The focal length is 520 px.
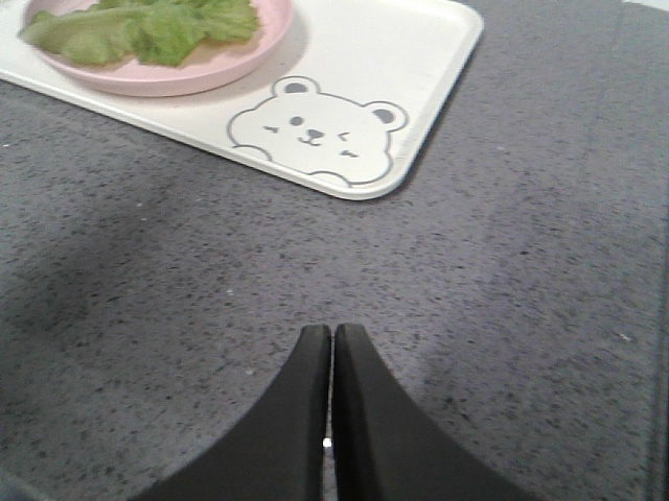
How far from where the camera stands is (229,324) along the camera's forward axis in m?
0.251

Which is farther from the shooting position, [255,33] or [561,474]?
[255,33]

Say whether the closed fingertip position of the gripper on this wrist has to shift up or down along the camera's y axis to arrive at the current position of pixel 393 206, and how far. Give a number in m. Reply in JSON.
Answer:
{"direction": "up", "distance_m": 0.047}

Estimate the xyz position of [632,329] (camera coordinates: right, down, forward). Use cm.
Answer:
(14.9, 4.8, 26.0)

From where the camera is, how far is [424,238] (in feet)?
0.961

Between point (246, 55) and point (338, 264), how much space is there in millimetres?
208

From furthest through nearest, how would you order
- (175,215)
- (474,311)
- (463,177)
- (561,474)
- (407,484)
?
(463,177) > (175,215) > (474,311) > (561,474) > (407,484)

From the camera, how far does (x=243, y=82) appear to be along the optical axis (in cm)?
38.3

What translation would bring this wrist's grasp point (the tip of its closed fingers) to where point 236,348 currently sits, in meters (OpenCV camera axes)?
(-0.046, 0.024, 0.122)

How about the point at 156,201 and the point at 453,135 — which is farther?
the point at 453,135

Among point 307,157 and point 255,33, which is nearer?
point 307,157

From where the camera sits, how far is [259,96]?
0.373m

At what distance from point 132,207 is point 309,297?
0.120 meters

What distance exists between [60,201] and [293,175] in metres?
0.135

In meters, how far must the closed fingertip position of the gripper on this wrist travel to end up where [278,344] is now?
0.129

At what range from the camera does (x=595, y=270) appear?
28.4 cm

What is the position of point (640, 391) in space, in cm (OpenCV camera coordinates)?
(14.0, 7.3, 23.8)

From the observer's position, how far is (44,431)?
0.215 meters

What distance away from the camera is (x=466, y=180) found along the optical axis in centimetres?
32.7

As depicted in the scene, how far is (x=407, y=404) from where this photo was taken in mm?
83

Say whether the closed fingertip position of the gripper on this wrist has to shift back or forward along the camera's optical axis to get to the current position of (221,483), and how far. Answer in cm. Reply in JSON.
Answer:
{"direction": "back", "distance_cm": 6.0}

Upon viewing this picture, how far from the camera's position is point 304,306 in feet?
0.851

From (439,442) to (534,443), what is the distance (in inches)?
6.92

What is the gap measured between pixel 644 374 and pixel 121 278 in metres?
0.259

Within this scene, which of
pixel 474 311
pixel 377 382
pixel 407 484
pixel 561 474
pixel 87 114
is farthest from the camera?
pixel 87 114

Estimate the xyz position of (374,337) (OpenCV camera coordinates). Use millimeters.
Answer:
(19, 50, 250)

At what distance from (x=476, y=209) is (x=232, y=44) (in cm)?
23.5
